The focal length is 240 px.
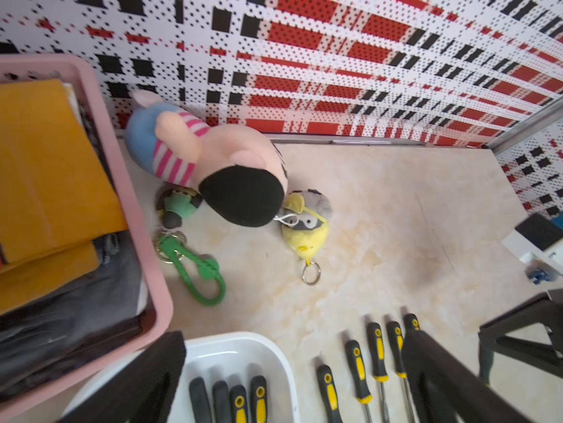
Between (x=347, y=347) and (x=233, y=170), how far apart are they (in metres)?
0.239

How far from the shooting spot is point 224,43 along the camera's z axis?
0.272 meters

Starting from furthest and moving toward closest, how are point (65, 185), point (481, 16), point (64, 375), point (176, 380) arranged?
point (481, 16), point (65, 185), point (64, 375), point (176, 380)

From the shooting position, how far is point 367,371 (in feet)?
0.966

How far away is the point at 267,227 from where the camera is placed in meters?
0.323

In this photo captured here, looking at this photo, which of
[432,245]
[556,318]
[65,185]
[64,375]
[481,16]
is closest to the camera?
[64,375]

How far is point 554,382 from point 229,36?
71.2 centimetres

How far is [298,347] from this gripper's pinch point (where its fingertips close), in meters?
0.210

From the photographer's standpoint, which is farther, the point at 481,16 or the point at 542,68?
the point at 542,68

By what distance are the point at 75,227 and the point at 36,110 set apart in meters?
0.100

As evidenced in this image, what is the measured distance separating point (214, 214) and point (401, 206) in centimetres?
32.6

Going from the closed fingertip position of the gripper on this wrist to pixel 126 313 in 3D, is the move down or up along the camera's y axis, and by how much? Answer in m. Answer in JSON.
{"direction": "down", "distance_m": 0.022}

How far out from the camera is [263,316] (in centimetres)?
28.0

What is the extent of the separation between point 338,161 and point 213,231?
242 mm

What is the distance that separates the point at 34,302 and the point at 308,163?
1.092 ft

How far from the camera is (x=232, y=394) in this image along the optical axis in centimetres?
23.4

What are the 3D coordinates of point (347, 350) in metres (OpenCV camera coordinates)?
(0.081, 0.160, 0.290)

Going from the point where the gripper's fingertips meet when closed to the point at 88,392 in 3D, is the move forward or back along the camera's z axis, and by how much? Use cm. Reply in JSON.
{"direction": "forward", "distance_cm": 7.0}

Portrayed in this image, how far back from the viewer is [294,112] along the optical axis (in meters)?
0.403

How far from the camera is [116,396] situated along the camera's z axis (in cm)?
6.4

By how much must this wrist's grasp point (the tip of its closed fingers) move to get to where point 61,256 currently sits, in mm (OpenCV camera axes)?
(-152, -21, 71)

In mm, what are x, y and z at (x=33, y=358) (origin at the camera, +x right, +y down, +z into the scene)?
(-161, 89, 163)

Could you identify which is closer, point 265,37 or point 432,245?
point 265,37

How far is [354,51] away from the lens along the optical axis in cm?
31.7

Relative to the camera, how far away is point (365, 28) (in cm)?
29.1

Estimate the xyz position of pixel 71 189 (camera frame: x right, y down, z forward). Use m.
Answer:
(-0.156, -0.016, 0.184)

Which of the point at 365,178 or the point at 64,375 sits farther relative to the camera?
the point at 365,178
